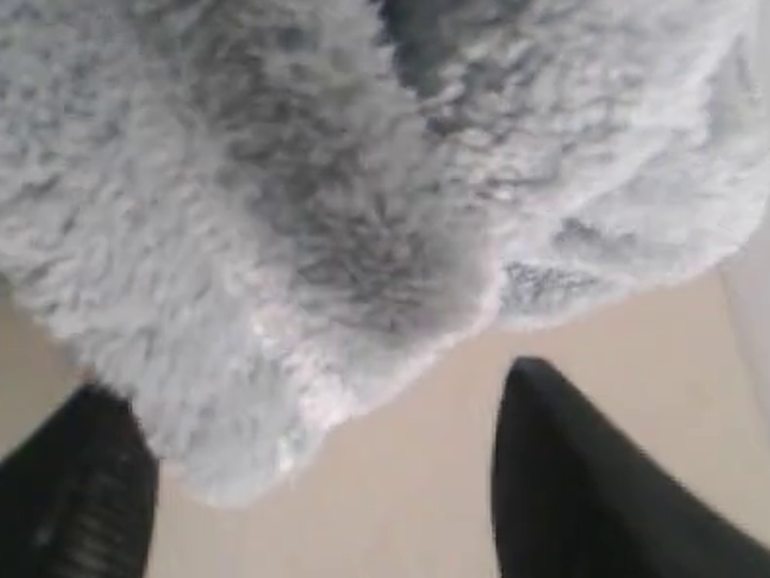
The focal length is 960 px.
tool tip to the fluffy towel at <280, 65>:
0.051 metres
